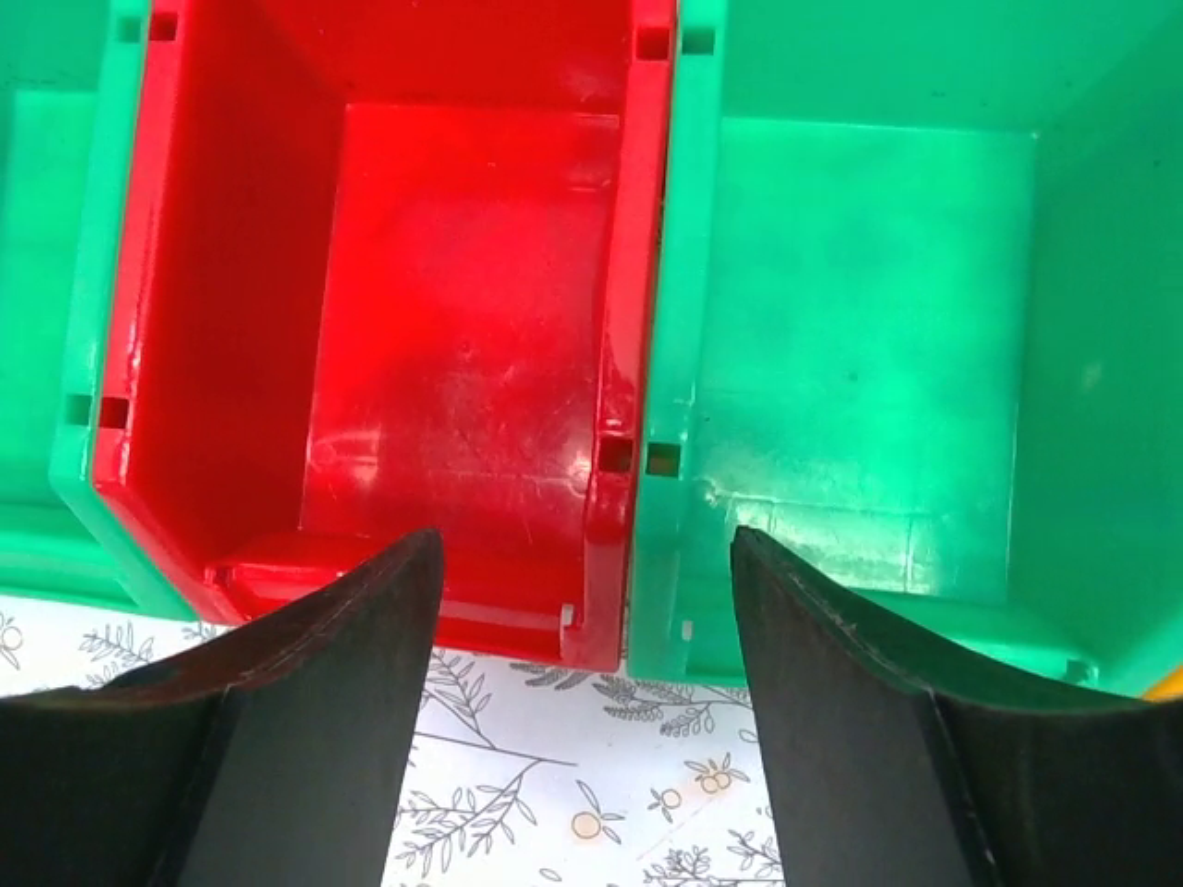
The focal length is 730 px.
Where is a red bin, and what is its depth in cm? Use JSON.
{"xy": [379, 331], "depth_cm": 23.6}
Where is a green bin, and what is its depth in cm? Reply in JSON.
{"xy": [917, 359], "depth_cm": 22.1}
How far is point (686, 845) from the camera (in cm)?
22.0
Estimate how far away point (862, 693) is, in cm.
7.9
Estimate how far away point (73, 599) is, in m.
0.207
